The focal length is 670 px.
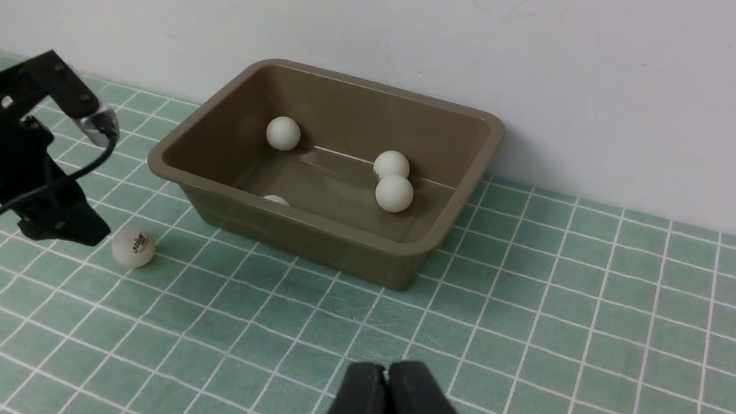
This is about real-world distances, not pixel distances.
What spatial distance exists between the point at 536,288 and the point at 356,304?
17.4 centimetres

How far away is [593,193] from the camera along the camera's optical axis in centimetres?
73.3

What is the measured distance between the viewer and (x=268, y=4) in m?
0.749

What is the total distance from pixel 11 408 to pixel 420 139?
0.470 metres

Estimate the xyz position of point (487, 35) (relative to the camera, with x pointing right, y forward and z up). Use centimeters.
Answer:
(11.6, 66.5, 16.7)

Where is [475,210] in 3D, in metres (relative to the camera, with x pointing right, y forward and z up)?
(0.116, 0.730, -0.004)

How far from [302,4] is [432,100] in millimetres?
173

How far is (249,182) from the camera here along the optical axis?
775 mm

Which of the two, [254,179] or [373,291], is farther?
[254,179]

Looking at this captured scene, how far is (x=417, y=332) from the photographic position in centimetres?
61.0

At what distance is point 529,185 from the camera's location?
75.7 centimetres

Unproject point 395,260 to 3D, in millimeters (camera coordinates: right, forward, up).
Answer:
(25, 592, -47)

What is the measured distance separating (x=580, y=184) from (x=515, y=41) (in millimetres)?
178

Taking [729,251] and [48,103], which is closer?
[729,251]

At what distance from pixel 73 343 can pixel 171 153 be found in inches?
8.01

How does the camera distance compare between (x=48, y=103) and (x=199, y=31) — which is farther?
(x=48, y=103)

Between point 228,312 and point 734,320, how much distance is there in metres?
0.465

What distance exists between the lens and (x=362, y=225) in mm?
718

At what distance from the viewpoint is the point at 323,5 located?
722mm

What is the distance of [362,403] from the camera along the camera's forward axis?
9.7 centimetres

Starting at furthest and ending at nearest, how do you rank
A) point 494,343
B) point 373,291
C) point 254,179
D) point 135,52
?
point 135,52, point 254,179, point 373,291, point 494,343

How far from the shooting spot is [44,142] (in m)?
0.527

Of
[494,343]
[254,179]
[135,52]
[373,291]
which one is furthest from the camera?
[135,52]
